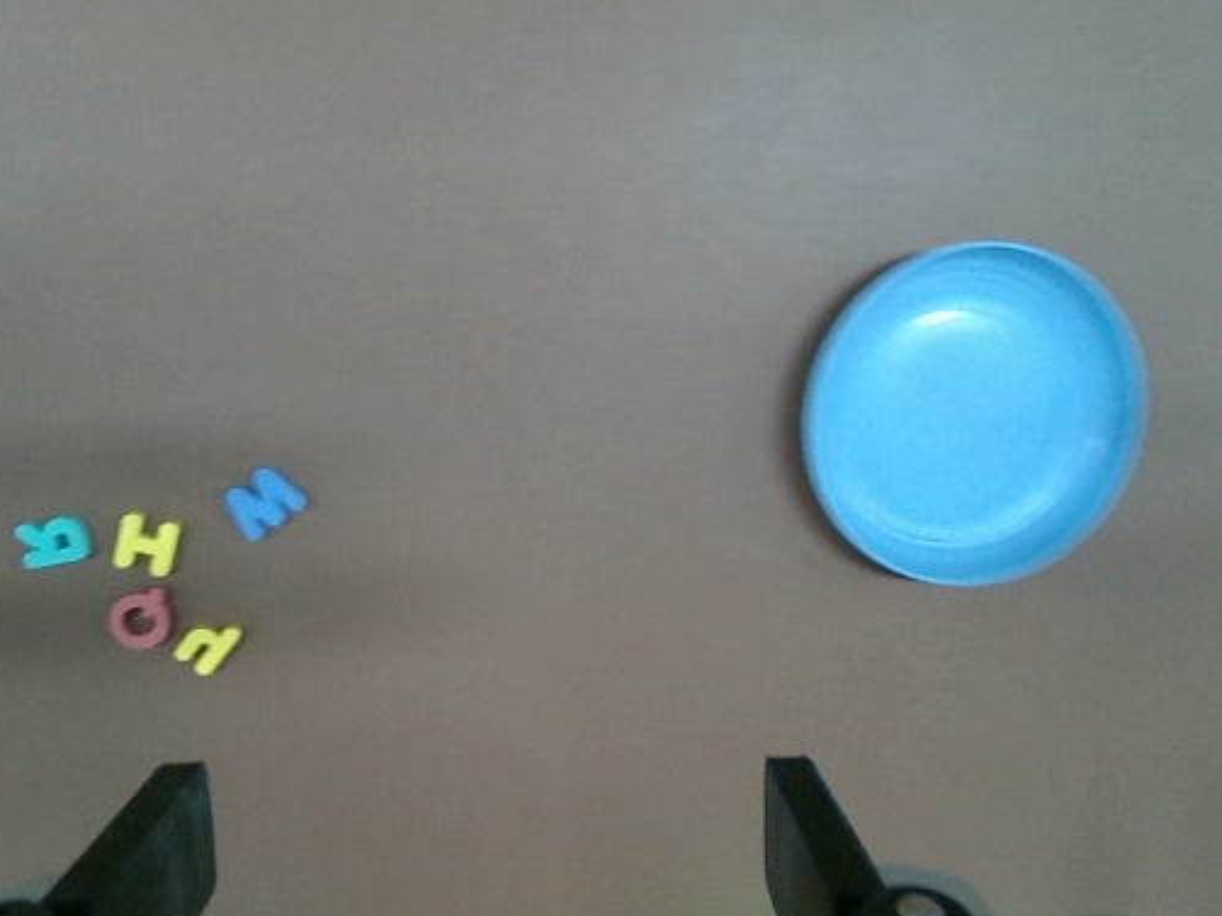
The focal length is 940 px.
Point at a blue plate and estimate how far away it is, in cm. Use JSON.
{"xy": [975, 392], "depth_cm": 54.7}
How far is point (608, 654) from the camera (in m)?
0.56
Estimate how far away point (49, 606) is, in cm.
53.1
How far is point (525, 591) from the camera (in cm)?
55.0
